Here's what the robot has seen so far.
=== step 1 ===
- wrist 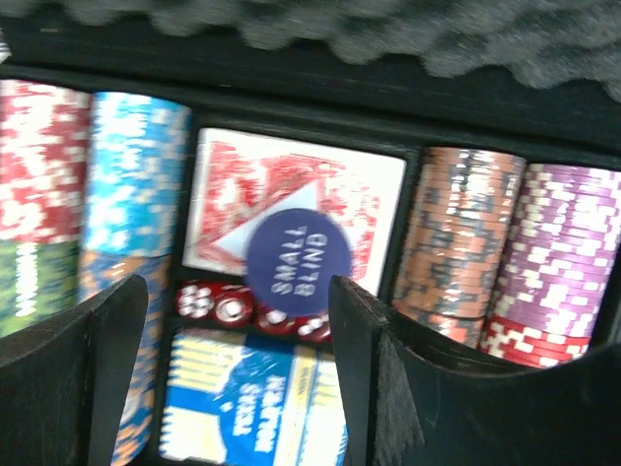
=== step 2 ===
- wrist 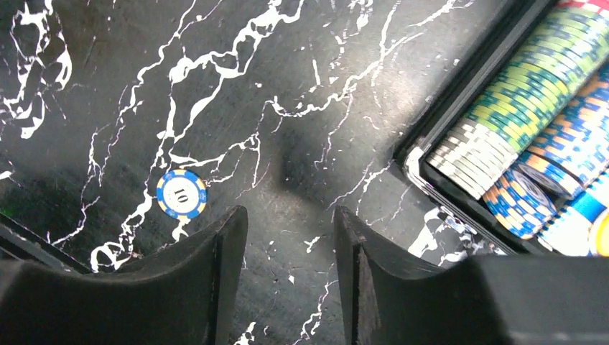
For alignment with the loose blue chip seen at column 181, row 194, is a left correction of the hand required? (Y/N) Y
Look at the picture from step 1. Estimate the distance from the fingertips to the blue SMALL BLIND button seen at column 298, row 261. 45 mm
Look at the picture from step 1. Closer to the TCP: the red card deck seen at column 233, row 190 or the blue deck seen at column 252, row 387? the red card deck
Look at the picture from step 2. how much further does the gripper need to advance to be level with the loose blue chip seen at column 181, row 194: 62 mm
